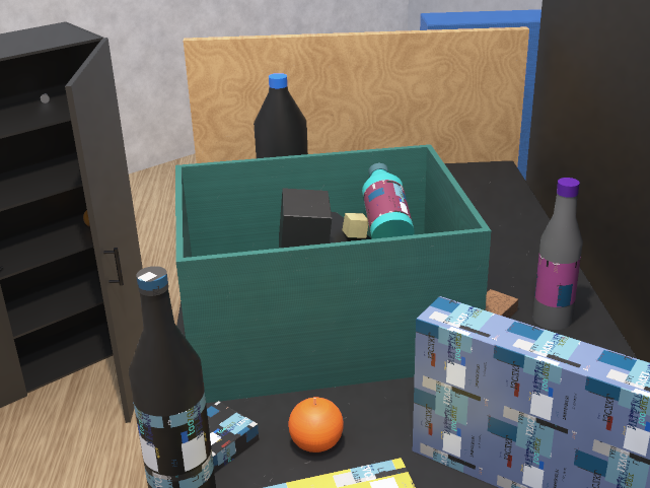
Does the camera see the bottle near x=559, y=261 from a shorter distance than the spot at pixel x=594, y=54?
Yes.

Does the camera see the spot at pixel x=564, y=261 from a shorter distance than the spot at pixel x=177, y=301?
Yes.

Does the camera see the cube near x=355, y=225 from a shorter distance than the spot at pixel x=491, y=474?
No.

Does the camera see the spot at pixel x=500, y=286 from a shorter distance than the box near x=304, y=218?
No.

